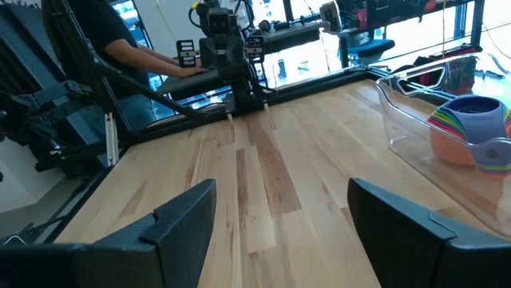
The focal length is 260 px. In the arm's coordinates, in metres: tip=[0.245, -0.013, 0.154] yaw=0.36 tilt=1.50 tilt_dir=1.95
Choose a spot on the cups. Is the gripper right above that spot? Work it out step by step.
Cups: at (471, 127)
Where the gripper would land: below the image
Gap right in the image: about 0.228 m
Gap up in the image: about 0.202 m
Image right, in the arm's axes = (cos(yaw), sin(yaw)) = (cos(0.36), sin(0.36)) = (0.936, 0.352)
Image up, in the arm's axes = (-sin(yaw), cos(yaw)) = (-0.352, 0.936)
Move = gap right * image right + gap up * image up = 0.228 * (0.936, 0.352) + 0.202 * (-0.352, 0.936) = (0.142, 0.269) m
Target = tip + move = (0.245, -0.013) + (0.142, 0.269) = (0.387, 0.256) m
Length of the move = sqrt(0.142^2 + 0.269^2) = 0.304 m
Lined up (within 0.02 m)? 0.304 >= 0.02, so no
